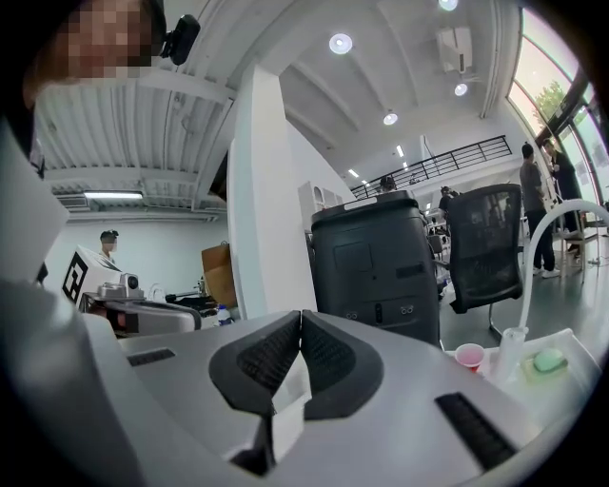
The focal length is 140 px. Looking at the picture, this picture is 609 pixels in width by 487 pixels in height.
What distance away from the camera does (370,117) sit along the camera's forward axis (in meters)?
3.920

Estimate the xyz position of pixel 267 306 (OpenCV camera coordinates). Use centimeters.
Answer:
(-12.3, 22.1, 44.5)

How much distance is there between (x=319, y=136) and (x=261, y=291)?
6.043 meters

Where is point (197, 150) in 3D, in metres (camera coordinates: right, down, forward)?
(-1.622, -1.354, 1.664)

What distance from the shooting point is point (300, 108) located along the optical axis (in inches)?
140.06

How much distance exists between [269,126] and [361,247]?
0.745 m

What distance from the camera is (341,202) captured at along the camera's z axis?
2563 millimetres

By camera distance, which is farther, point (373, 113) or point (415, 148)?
point (415, 148)

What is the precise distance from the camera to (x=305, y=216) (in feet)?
6.221

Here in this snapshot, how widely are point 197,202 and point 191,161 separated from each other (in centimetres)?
107.5

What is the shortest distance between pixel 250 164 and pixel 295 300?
0.564m

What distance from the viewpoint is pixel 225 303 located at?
1.316 meters

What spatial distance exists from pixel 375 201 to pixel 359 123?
5817 millimetres

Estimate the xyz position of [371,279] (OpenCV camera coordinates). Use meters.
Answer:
(0.274, 0.160, 0.550)

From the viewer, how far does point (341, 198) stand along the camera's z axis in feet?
8.612

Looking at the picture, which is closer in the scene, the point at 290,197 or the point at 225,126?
the point at 290,197

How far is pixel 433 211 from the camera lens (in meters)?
4.369

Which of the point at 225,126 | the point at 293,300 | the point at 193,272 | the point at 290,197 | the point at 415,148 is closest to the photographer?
the point at 293,300

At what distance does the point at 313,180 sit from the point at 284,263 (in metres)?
1.983

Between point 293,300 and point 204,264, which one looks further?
point 204,264

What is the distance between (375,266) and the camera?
54.7 cm

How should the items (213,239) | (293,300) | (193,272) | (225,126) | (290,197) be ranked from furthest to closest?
(213,239) > (193,272) > (225,126) > (290,197) > (293,300)

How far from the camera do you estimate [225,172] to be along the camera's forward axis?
2.205m
